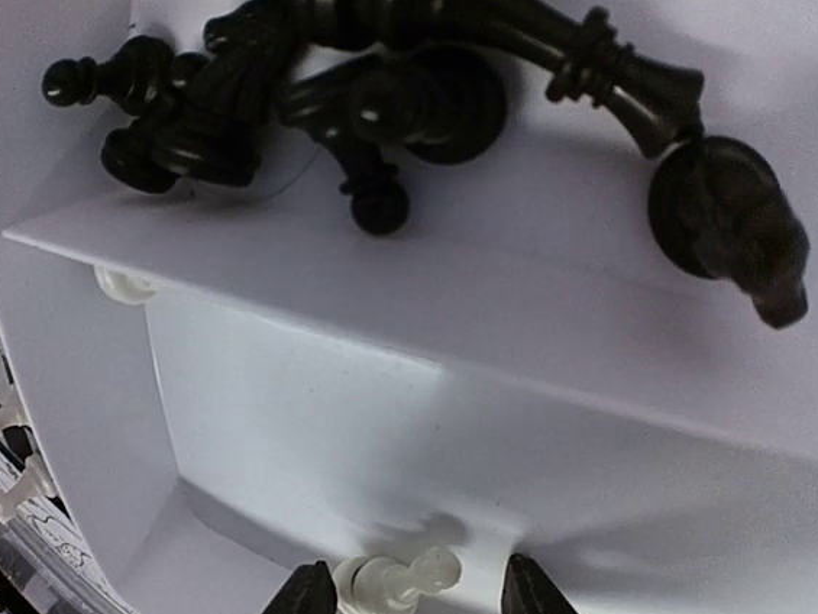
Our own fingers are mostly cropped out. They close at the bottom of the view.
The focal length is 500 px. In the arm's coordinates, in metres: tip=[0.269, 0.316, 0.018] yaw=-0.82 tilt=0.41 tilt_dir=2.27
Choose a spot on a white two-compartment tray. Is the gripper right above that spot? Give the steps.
White two-compartment tray: at (214, 403)
Spot straight below the gripper: (416, 584)
Gap right in the picture ≈ -0.052 m
Gap up in the picture ≈ 0.029 m
Picture right, in the arm's axes = (cos(yaw), sin(yaw)) = (cos(-0.82), sin(-0.82)) = (0.682, -0.731)
Picture up, in the arm's axes = (-sin(yaw), cos(yaw)) = (0.731, 0.682)
Move = gap right * picture right + gap up * picture up = -0.052 * (0.682, -0.731) + 0.029 * (0.731, 0.682) = (-0.014, 0.058) m
Target = tip + move = (0.269, 0.316) + (-0.014, 0.058) = (0.255, 0.374) m
Distance to move = sqrt((-0.014)^2 + 0.058^2) = 0.060 m
Lined up (within 0.02 m)? 0.060 >= 0.02, so no
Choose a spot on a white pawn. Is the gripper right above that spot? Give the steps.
White pawn: at (380, 588)
Spot straight below the gripper: (416, 584)
Gap right in the picture ≈ -0.008 m
Gap up in the picture ≈ -0.002 m
Picture right, in the arm's axes = (cos(yaw), sin(yaw)) = (cos(-0.82), sin(-0.82)) = (0.682, -0.731)
Picture up, in the arm's axes = (-sin(yaw), cos(yaw)) = (0.731, 0.682)
Move = gap right * picture right + gap up * picture up = -0.008 * (0.682, -0.731) + (-0.002) * (0.731, 0.682) = (-0.007, 0.004) m
Target = tip + move = (0.269, 0.316) + (-0.007, 0.004) = (0.262, 0.320) m
Distance to move = sqrt((-0.007)^2 + 0.004^2) = 0.008 m
Lined up (within 0.02 m)? 0.008 < 0.02, so yes
